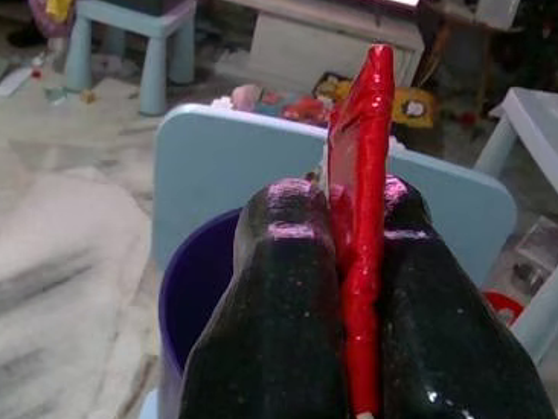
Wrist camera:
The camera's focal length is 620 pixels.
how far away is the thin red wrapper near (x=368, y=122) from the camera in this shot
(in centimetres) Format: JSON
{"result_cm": 7.4}
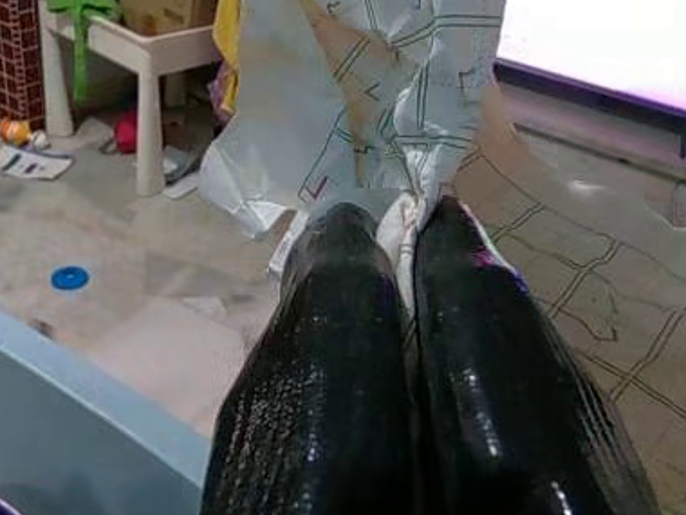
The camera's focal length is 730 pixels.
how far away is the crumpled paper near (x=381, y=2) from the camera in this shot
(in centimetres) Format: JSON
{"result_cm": 11.2}
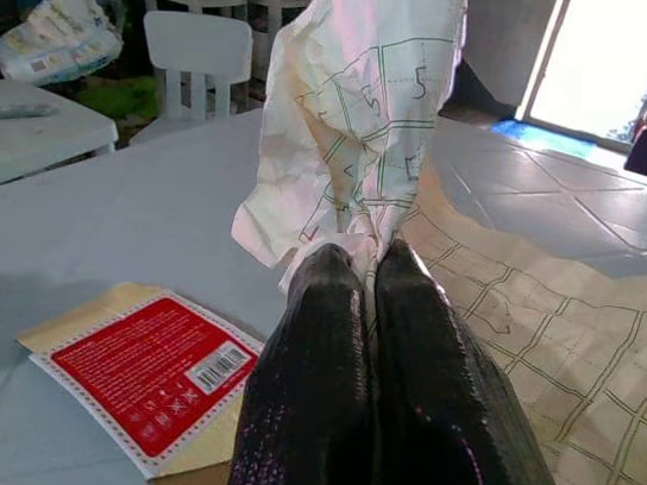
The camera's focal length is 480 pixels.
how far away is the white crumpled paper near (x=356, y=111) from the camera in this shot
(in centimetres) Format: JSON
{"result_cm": 11.2}
